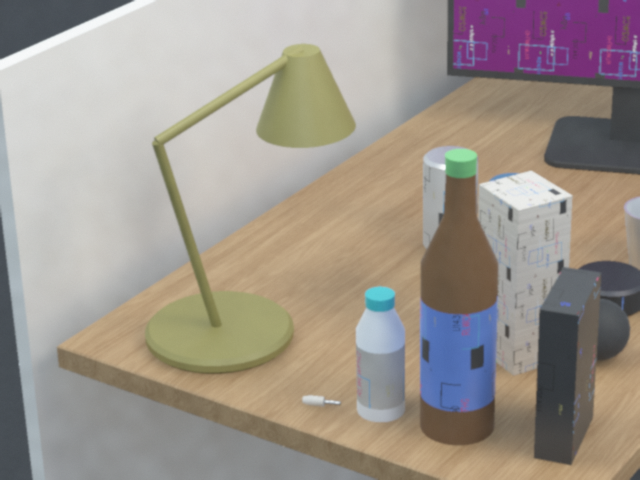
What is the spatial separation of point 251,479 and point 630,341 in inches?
28.06

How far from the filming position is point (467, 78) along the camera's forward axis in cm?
267.4

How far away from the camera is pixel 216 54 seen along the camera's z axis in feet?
6.864

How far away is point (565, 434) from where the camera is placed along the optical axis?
1.658 metres

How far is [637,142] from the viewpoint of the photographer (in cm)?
235.6

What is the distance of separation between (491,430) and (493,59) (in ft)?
2.515

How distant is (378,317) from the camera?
170.7 centimetres

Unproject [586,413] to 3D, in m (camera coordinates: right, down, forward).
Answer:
(0.267, 0.174, 1.707)

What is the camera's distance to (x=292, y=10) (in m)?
2.212

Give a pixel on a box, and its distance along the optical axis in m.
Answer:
[524, 257], 1.766 m

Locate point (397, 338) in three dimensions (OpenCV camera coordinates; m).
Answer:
(0.078, 0.099, 1.714)

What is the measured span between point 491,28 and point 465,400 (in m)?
0.789

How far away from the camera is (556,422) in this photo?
165.6 centimetres

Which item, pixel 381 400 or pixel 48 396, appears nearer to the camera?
pixel 381 400

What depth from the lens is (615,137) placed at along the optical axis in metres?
2.363

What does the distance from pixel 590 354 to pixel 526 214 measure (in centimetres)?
16.3

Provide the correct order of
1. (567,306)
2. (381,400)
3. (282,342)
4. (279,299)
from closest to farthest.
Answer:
(567,306)
(381,400)
(282,342)
(279,299)

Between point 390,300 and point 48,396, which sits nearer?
point 390,300
